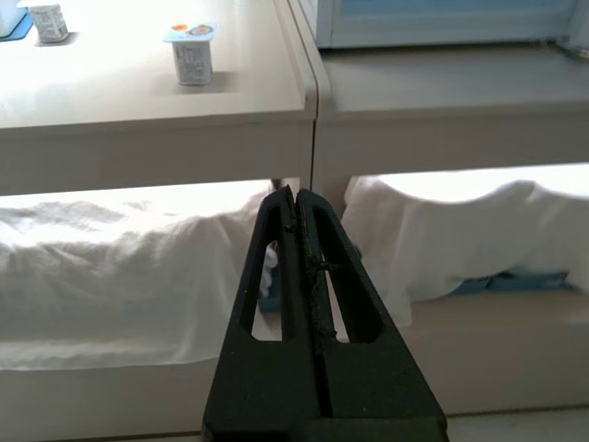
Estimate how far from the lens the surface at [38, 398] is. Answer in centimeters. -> The camera is 91.3 cm from the surface at [38, 398].
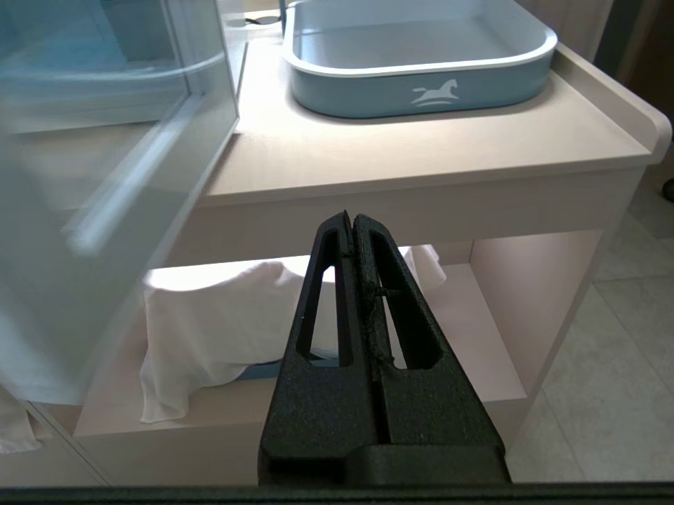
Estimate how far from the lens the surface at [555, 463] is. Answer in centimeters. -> The camera is 114.7 cm from the surface at [555, 463].
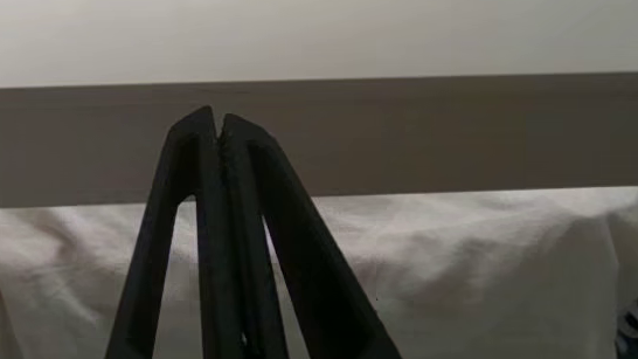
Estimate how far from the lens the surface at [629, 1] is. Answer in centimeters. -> The camera is 53.6 cm from the surface at [629, 1].
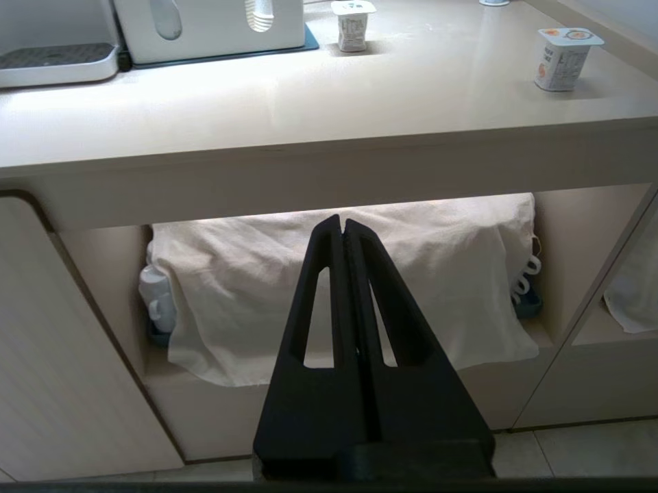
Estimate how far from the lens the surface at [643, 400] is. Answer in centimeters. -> The camera is 111.4 cm from the surface at [643, 400].
